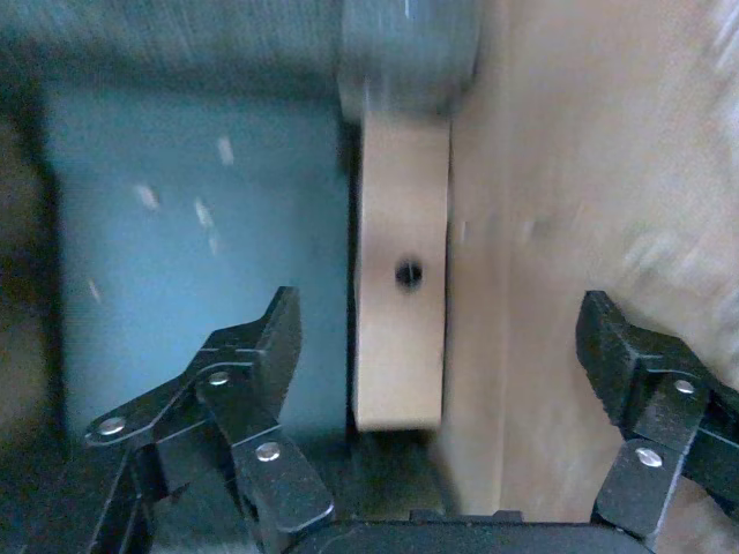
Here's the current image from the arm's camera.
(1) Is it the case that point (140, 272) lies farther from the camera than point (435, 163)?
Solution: Yes.
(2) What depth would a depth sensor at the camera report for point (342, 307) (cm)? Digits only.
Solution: 33.0
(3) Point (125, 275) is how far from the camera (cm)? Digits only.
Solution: 32.4
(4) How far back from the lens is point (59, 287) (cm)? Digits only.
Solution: 32.2
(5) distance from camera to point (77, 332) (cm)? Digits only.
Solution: 32.5
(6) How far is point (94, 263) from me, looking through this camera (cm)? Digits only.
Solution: 32.3
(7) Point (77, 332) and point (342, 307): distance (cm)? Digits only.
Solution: 16.3
